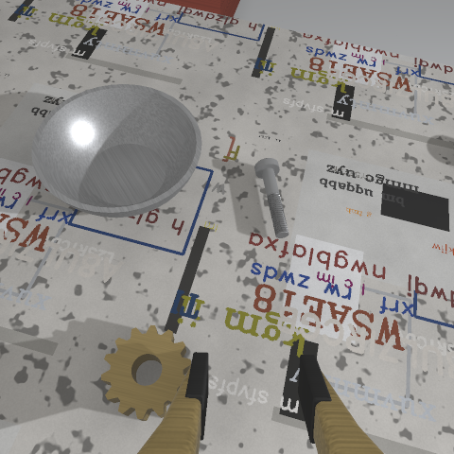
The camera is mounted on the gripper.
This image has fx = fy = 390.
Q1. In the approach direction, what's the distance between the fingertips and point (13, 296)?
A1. 4 centimetres along the approach axis.

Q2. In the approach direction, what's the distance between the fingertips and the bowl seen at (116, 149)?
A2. 10 centimetres along the approach axis.

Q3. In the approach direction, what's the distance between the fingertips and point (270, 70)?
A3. 17 centimetres along the approach axis.

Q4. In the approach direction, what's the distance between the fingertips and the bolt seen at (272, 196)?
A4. 8 centimetres along the approach axis.

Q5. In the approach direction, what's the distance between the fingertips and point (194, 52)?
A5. 18 centimetres along the approach axis.

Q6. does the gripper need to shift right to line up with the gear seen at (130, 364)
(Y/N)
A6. N

